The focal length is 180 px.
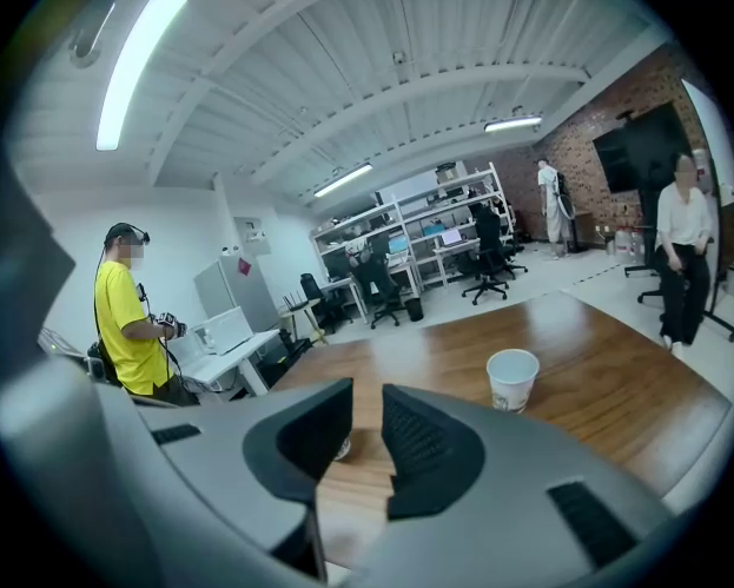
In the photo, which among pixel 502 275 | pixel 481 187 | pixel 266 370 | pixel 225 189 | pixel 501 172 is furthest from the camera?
pixel 501 172

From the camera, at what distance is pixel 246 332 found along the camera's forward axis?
118.0cm

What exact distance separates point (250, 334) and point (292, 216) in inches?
111.81

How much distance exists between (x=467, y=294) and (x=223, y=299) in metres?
3.068

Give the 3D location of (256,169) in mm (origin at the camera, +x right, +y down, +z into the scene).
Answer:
(-1709, -1904, 2124)

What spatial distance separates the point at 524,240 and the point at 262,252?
6295mm

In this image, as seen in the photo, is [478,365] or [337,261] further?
[337,261]

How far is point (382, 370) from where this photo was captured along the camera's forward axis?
46.0cm

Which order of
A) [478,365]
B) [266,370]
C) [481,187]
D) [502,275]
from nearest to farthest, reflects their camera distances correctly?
[478,365]
[266,370]
[502,275]
[481,187]

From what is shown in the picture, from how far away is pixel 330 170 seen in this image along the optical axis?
3.029 metres

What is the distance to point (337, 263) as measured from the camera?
3999mm

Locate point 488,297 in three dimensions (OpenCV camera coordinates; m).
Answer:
(1.625, 0.056, 2.111)

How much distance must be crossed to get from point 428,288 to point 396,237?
1210 millimetres

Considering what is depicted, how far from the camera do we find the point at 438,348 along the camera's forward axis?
1.517 ft

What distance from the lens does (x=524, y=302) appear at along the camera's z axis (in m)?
0.479

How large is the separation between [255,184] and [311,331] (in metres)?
2.549

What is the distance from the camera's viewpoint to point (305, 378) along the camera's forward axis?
533 millimetres

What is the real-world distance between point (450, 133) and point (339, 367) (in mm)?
4193

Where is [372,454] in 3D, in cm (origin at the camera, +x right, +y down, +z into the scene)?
(0.9, 26.7, 23.9)

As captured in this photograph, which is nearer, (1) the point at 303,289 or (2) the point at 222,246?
(2) the point at 222,246

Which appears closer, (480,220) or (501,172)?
(480,220)

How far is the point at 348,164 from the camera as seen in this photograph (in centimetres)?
304.0

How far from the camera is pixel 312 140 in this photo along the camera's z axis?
1825 millimetres
